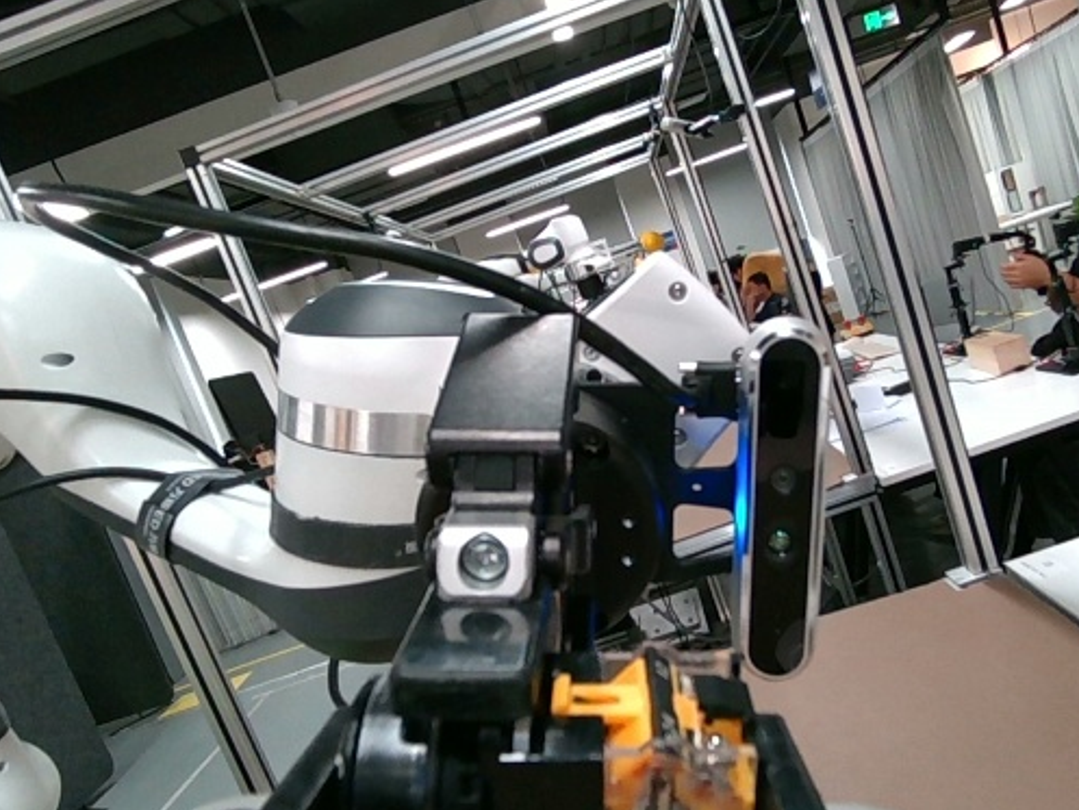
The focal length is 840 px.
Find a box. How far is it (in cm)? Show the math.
Position in the image: (995, 352)
Edges: (967, 353), (1030, 353)
Size in the image = 1030 - 967 = 63 px
True size ≈ 20.0 cm
Depth = focal length * true size / size in the image = 840 * 20.0 / 63 = 266.7 cm
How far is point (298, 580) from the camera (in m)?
0.29
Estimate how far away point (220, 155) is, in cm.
206.4
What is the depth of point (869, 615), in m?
1.25
